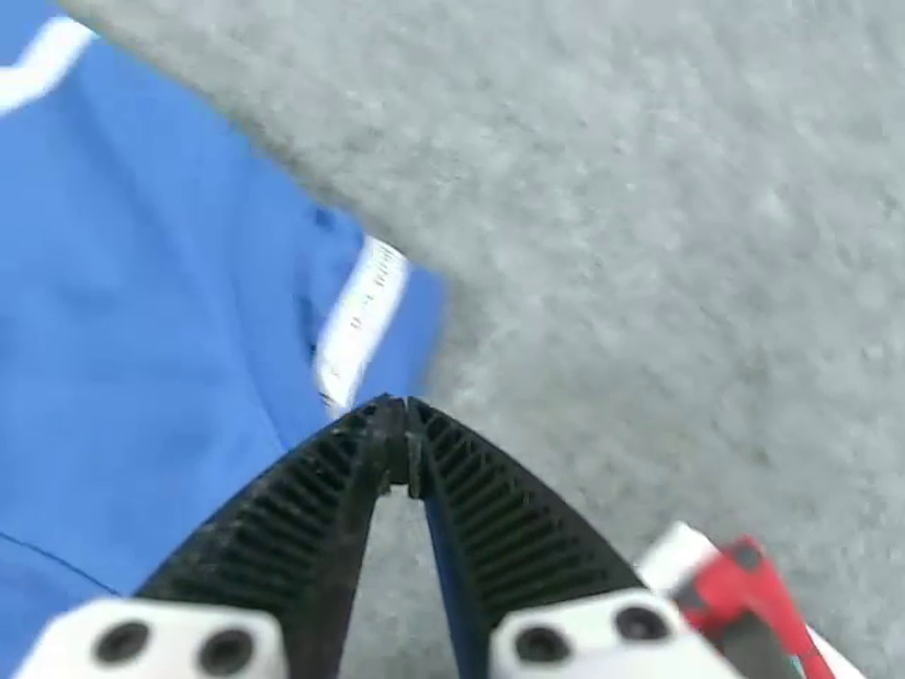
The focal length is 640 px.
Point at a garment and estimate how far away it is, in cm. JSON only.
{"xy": [190, 304], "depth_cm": 18.8}
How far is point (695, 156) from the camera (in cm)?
21.0
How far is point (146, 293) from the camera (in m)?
0.185
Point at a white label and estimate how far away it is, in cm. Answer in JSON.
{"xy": [362, 311], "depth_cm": 19.1}
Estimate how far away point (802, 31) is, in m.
0.210
